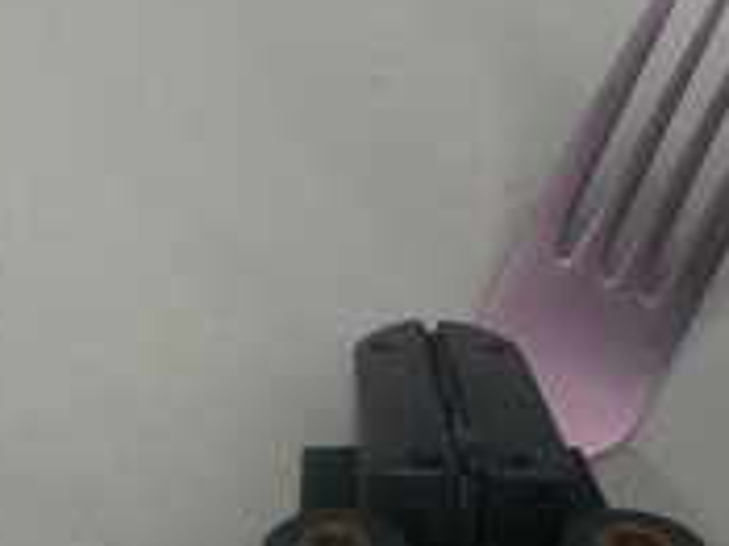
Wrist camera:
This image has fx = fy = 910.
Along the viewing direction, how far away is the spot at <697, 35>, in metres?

0.128 metres.

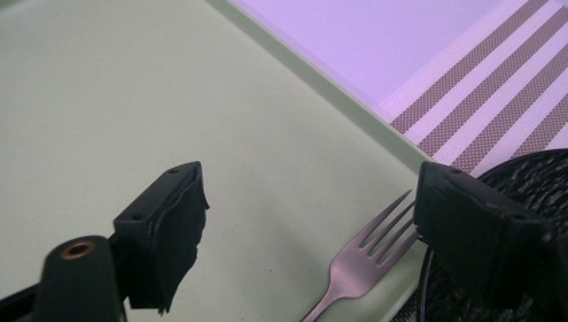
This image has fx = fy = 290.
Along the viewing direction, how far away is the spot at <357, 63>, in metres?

0.232 metres.

